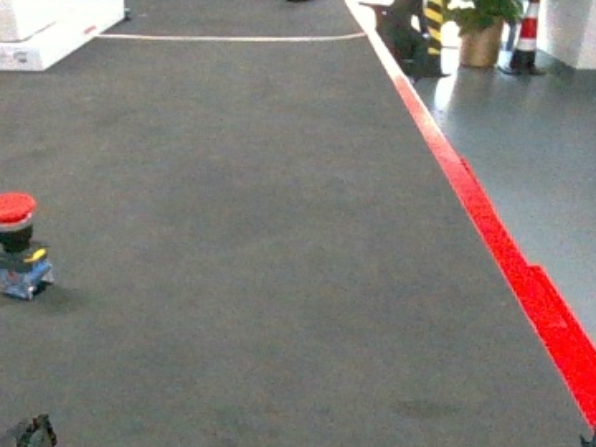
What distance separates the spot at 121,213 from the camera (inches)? 26.6
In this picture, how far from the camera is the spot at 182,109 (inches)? 39.4
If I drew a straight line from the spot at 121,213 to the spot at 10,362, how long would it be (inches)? 10.2
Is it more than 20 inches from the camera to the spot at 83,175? Yes
